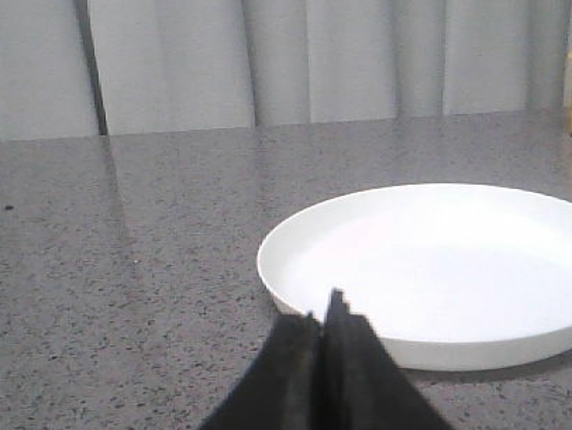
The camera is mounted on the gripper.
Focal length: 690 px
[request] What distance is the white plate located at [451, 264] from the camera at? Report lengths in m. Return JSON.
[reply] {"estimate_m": 0.369}
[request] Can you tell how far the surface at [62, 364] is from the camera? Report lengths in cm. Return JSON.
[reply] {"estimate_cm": 31.3}
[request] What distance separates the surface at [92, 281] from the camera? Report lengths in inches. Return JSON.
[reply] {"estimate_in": 15.4}
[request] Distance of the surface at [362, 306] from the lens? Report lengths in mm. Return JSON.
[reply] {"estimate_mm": 335}
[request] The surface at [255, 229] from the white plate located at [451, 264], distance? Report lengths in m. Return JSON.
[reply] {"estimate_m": 0.135}
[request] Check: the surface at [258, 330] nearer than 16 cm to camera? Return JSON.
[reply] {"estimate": false}
